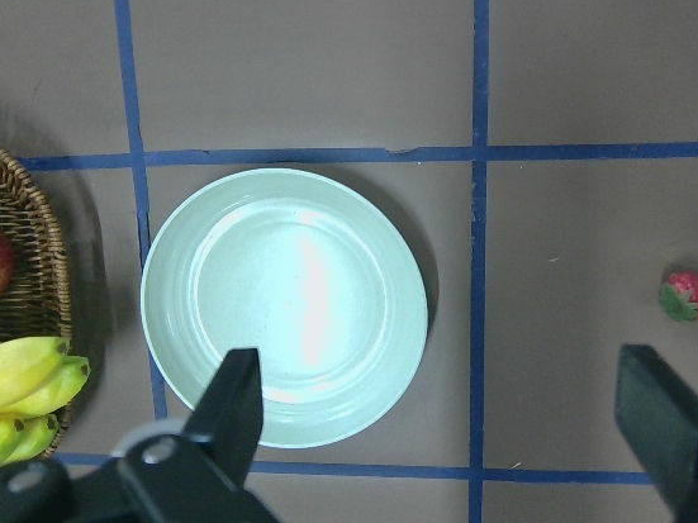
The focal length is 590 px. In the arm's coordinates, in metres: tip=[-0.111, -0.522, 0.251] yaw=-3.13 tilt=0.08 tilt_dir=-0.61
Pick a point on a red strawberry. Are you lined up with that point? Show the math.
Red strawberry: at (687, 291)
Going straight down, the gripper lands at: (444, 215)
Error right in the picture ≈ 0.153 m
Error up in the picture ≈ -0.047 m
Picture right, in the arm's axes = (cos(yaw), sin(yaw)) = (cos(-3.13), sin(-3.13)) = (-1.000, -0.012)
Picture up, in the arm's axes = (-sin(yaw), cos(yaw)) = (0.012, -1.000)
Move = error right · picture right + error up · picture up = 0.153 · (-1.000, -0.012) + (-0.047) · (0.012, -1.000) = (-0.154, 0.045) m
New position = tip + move = (-0.111, -0.522) + (-0.154, 0.045) = (-0.265, -0.477) m
Length of the move = √((-0.154)² + 0.045²) = 0.160 m
Lined up (within 0.02 m)? 0.160 ≥ 0.02, so no
